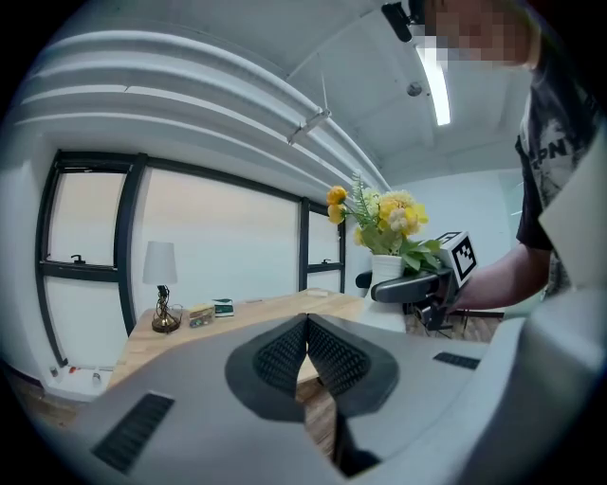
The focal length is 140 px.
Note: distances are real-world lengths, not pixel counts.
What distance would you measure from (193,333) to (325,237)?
1840mm

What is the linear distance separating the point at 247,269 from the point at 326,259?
1170 millimetres

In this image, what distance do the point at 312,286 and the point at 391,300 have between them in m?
1.733

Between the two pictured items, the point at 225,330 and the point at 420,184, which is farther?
the point at 420,184

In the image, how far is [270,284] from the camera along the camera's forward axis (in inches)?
56.00

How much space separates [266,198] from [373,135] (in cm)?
224.3

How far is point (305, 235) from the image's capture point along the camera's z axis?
171.3 cm

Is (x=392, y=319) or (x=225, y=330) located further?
(x=225, y=330)

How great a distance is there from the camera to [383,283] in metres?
0.173

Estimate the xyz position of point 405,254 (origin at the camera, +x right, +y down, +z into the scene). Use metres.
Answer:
(0.151, 0.017, 0.187)

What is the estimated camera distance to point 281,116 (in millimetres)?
789

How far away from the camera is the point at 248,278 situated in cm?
125.9

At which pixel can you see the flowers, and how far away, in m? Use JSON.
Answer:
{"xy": [383, 212], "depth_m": 0.203}

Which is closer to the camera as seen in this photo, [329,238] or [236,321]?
[236,321]

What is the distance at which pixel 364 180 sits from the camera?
162.8 centimetres

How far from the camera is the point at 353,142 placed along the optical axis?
104.3 cm

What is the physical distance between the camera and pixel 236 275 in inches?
46.90

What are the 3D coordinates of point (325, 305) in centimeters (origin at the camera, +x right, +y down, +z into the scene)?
(14.7, 42.7, 91.8)
